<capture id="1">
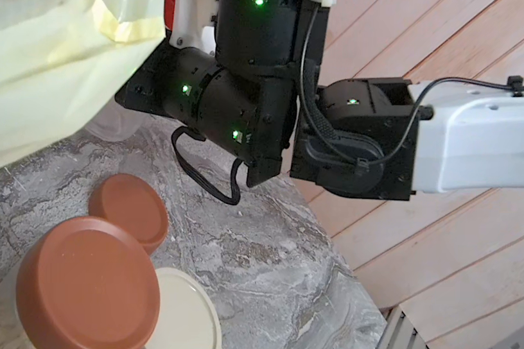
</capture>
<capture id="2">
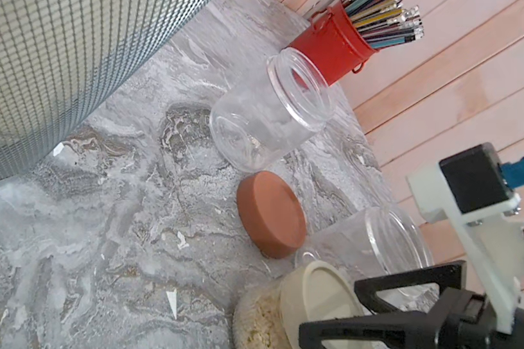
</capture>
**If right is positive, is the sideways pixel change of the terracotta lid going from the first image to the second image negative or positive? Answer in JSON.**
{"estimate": "positive"}

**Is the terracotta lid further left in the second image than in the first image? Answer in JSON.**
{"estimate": "no"}

